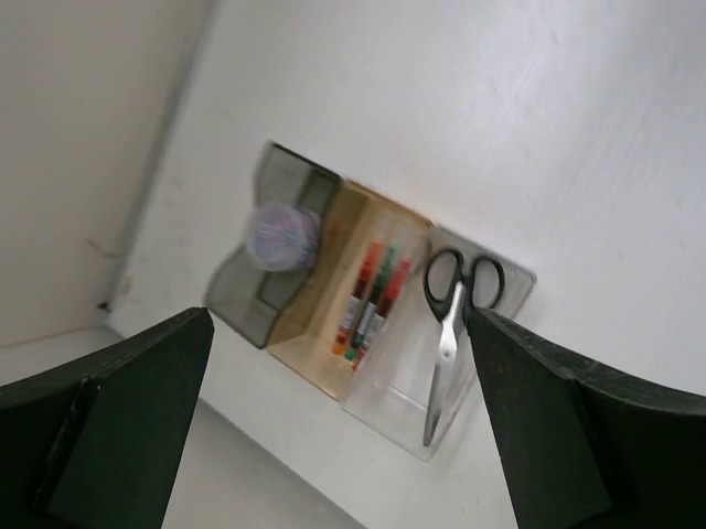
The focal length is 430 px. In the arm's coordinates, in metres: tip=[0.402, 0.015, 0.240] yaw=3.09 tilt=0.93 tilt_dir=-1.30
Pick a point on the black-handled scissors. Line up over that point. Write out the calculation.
Black-handled scissors: pixel (452, 309)
Spot straight below the gripper: (456, 283)
Gap right in the image ≈ -0.002 m
Gap up in the image ≈ -0.021 m
Image right, in the arm's axes = (cos(yaw), sin(yaw)) = (cos(3.09), sin(3.09)) = (-0.999, 0.052)
Image up, in the arm's axes = (-sin(yaw), cos(yaw)) = (-0.052, -0.999)
Move = gap right * image right + gap up * image up = -0.002 * (-0.999, 0.052) + (-0.021) * (-0.052, -0.999) = (0.003, 0.021) m
Target = tip + move = (0.402, 0.015) + (0.003, 0.021) = (0.405, 0.036) m
Length of the move = sqrt(0.003^2 + 0.021^2) = 0.021 m
Lined up before moving (within 0.02 m)? 0.021 >= 0.02, so no
